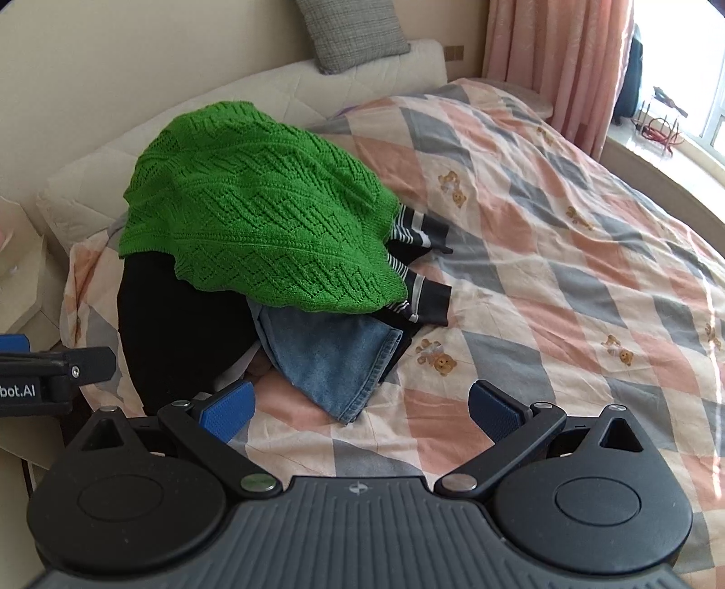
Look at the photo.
If you stretched a string from pixel <560, 417> straight to pixel <493, 191>, how long would it be? (Unit: cm) Round it. Write numbers in words.
Seventy-one centimetres
Distance, pixel <314, 390> to pixel <354, 380>? (Unit: cm) Round it. Write numbers in words.
Six centimetres
How far is it from pixel <360, 86> over to pixel <593, 166>? (Unit: cm) Round it. Write numbers in words.
Eighty centimetres
Would you say pixel <493, 191> lies more than 30 centimetres from where the camera is? True or false?
True
